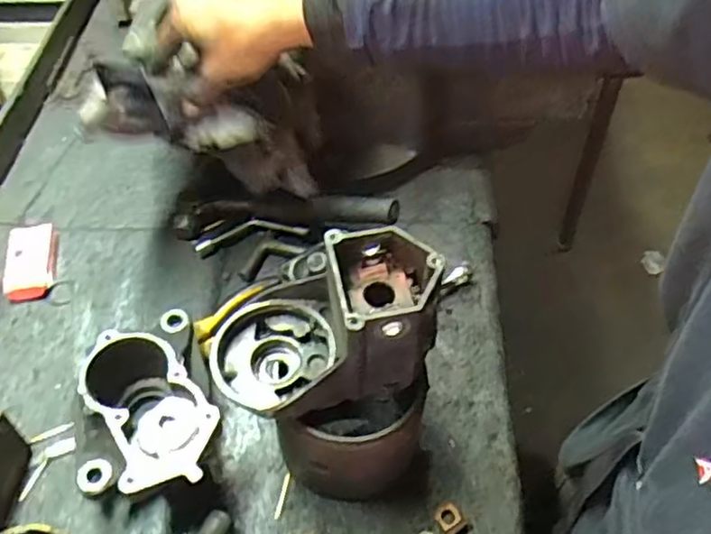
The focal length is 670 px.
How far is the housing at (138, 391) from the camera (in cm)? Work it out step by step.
Edge pixels: (163, 314), (163, 484)
Actual size ~ 14.3 cm
Size in the image = 484 - 314 = 170 px
Distance from the camera = focal length * actual size / size in the image = 670 * 14.3 / 170 = 56.4 cm
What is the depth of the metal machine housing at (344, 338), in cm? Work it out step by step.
Edge pixels: (328, 229), (328, 497)
Actual size ~ 20.4 cm
Size in the image = 497 - 229 = 268 px
Distance from the camera = focal length * actual size / size in the image = 670 * 20.4 / 268 = 51.0 cm
